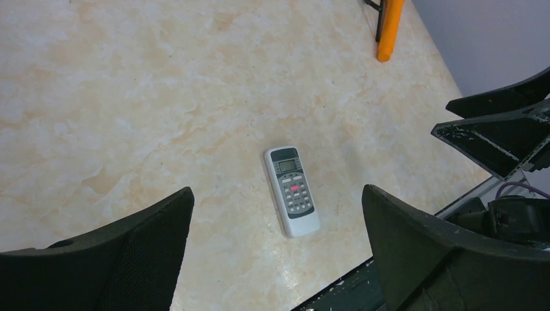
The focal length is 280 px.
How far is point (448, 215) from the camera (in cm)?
54.1
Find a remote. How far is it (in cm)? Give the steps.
Pixel: (283, 162)
Edges: (279, 147), (305, 234)
Size in pixels = √((305 - 279)² + (234 - 147)²) = 91 px
Physical size ≈ 13.0 cm
Distance = focal length × physical size / size in pixels = 280 × 13.0 / 91 = 40.0 cm
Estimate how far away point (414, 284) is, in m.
0.093
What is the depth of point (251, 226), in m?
0.386
